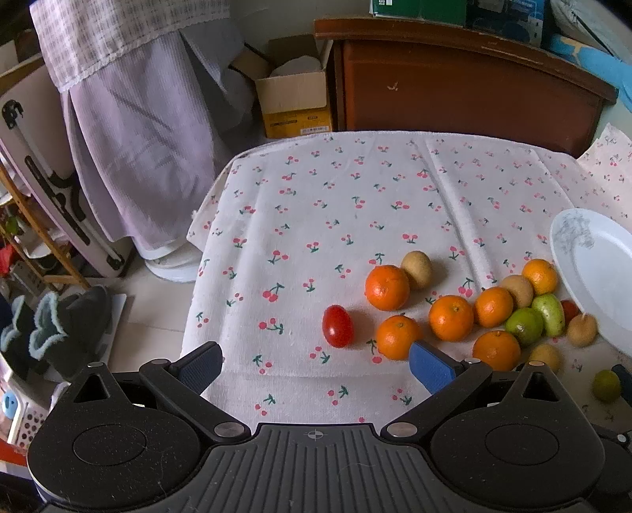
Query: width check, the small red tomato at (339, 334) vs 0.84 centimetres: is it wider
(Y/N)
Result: Y.
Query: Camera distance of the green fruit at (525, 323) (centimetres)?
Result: 16.7
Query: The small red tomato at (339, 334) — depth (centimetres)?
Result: 19.0
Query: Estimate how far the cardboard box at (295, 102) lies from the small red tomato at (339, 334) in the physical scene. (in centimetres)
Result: 44.5
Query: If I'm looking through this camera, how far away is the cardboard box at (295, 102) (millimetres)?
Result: 465
